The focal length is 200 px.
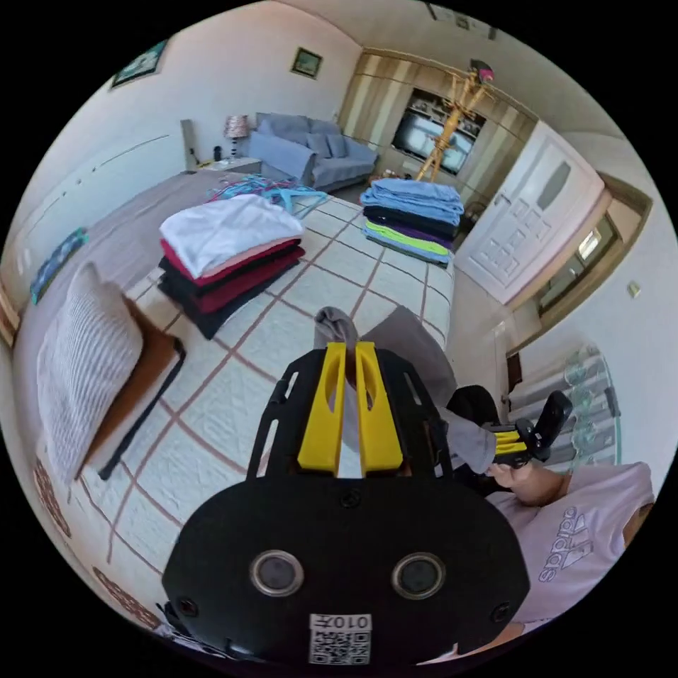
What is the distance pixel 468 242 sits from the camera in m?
1.78

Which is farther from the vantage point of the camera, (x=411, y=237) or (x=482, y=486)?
(x=411, y=237)

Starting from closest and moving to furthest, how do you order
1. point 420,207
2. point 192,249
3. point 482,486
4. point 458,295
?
1. point 192,249
2. point 482,486
3. point 420,207
4. point 458,295

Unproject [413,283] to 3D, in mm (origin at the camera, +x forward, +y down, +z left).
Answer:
(665, -199, -265)

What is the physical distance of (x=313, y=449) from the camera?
0.211ft

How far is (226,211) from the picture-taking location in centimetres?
36.7

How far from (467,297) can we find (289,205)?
1.87 m

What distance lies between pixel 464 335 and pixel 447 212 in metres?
1.19

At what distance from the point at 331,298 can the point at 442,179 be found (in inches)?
136.59

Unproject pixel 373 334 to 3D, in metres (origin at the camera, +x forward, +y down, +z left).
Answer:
(0.490, -0.012, -0.086)

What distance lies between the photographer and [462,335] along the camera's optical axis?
1.47 metres

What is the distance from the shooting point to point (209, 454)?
0.28m

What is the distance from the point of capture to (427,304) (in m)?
0.62

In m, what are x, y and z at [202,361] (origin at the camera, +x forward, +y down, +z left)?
(0.372, 0.046, 0.297)

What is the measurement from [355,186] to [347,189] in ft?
0.75

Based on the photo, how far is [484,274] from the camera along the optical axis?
1.89m

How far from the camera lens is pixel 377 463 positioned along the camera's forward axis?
0.06 meters

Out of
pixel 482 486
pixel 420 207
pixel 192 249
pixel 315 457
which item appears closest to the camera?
pixel 315 457

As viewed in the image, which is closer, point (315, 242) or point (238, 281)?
point (238, 281)

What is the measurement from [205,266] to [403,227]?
27.21 inches

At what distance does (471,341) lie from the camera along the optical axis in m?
1.47

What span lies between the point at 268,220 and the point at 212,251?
0.16 meters

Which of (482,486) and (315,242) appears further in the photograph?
(315,242)
